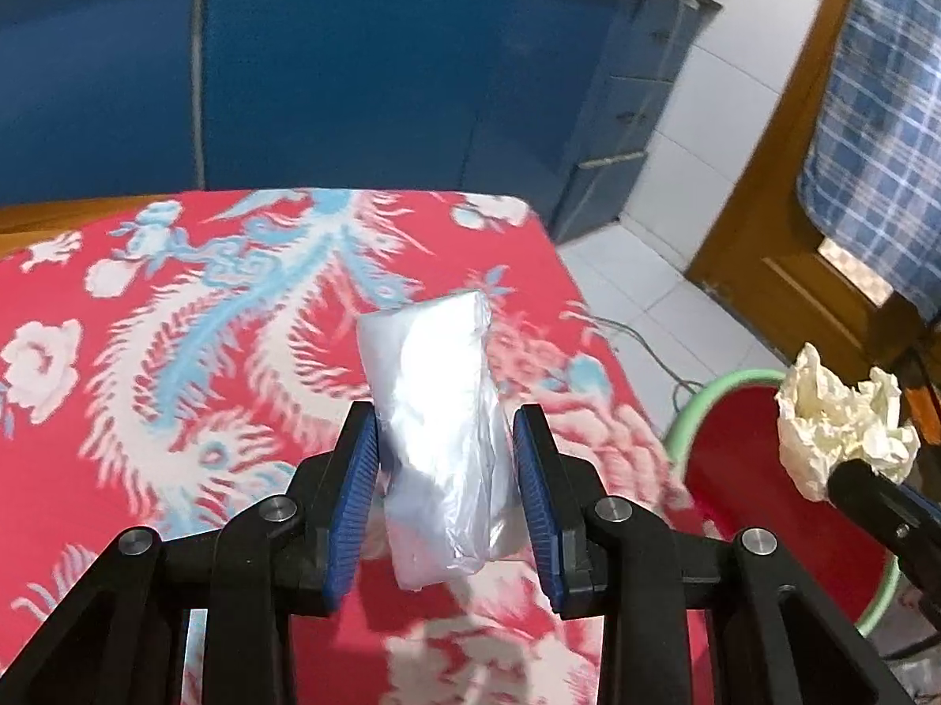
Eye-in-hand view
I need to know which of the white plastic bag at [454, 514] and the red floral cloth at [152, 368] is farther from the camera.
The red floral cloth
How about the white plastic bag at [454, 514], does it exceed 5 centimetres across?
Nope
